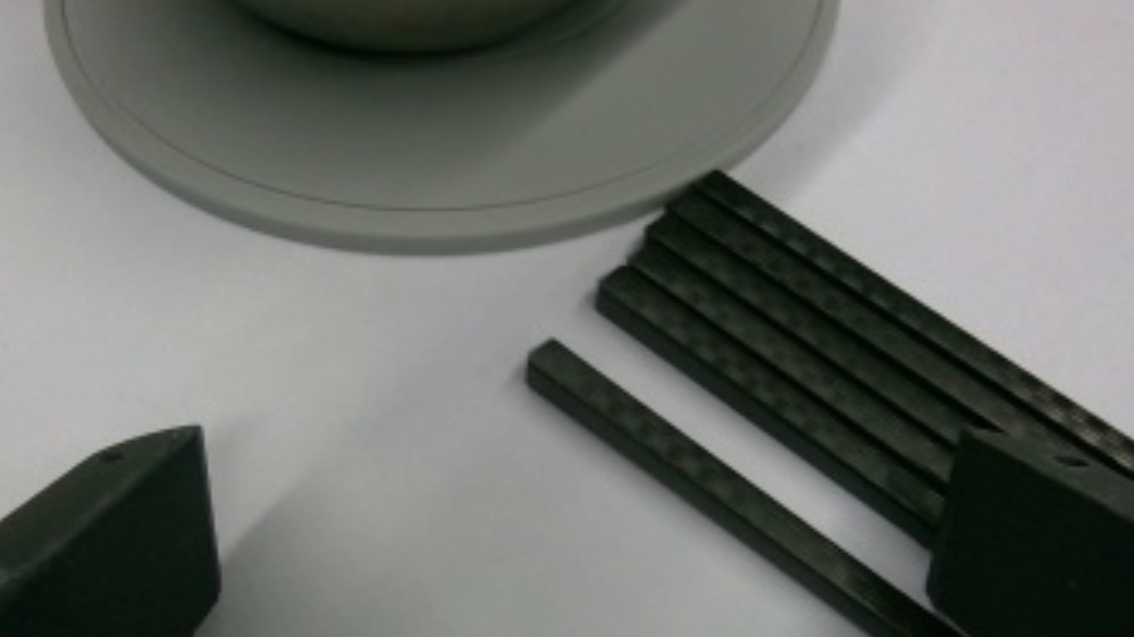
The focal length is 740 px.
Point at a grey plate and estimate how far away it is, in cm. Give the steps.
Location: (297, 182)
Edges: (93, 124), (778, 124)
Apparent size = 778 - 93 = 685 px
Real size ≈ 11.9 cm
Distance from the camera = focal length × real size / apparent size = 740 × 11.9 / 685 = 12.9 cm
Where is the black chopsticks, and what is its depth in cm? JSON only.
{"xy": [808, 359], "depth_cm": 10.7}
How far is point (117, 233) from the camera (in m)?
0.12
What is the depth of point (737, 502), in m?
0.10
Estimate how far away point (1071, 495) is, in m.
0.07
